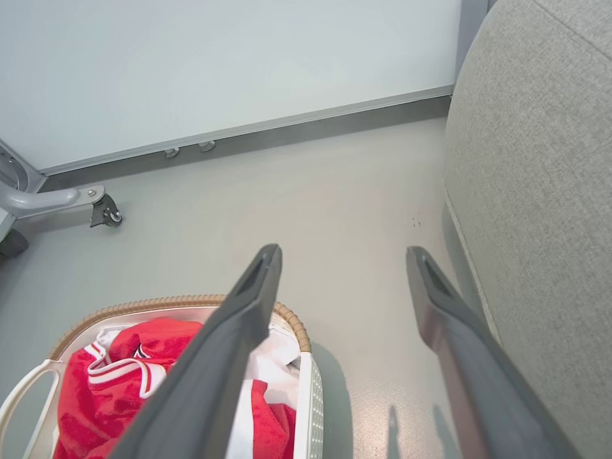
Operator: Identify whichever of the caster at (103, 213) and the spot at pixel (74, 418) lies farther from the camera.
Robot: Seen from the camera, of the caster at (103, 213) and the spot at pixel (74, 418) the further one is the caster at (103, 213).
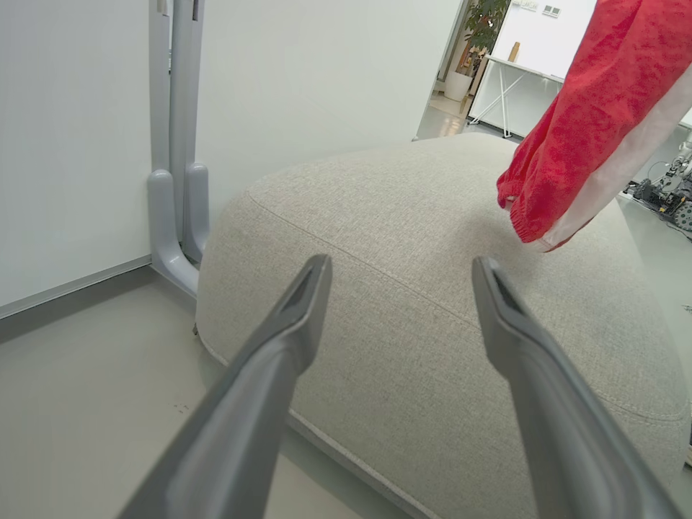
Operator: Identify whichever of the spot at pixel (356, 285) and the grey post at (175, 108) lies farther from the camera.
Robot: Seen from the camera, of the spot at pixel (356, 285) and the grey post at (175, 108) the further one is the grey post at (175, 108).
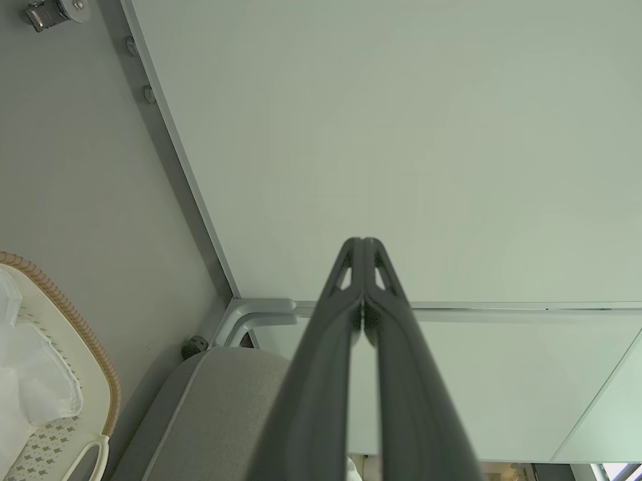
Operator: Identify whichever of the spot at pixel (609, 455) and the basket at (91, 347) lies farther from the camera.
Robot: Seen from the camera, of the spot at pixel (609, 455) and the basket at (91, 347) the further one is the spot at pixel (609, 455).
